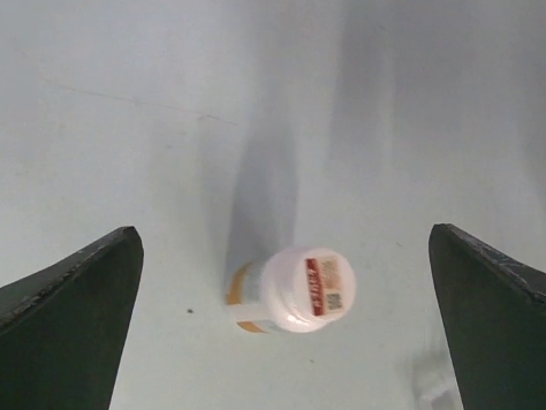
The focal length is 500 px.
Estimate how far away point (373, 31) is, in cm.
47.6
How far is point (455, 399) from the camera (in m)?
0.400
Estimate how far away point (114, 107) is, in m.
0.351
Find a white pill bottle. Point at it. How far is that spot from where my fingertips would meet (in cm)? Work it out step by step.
Where the fingertips would meet: at (285, 241), depth ≈ 14.9 cm
White pill bottle: at (288, 291), depth ≈ 25.7 cm
Ahead = object depth - fingertip depth = 25.7 - 14.9 = 10.8 cm
Right of the fingertips ≈ 0.1 cm
Down from the fingertips ≈ 4.0 cm
Total distance = sqrt(ahead^2 + right^2 + down^2) = sqrt(10.8^2 + 0.1^2 + 4.0^2) = 11.5 cm
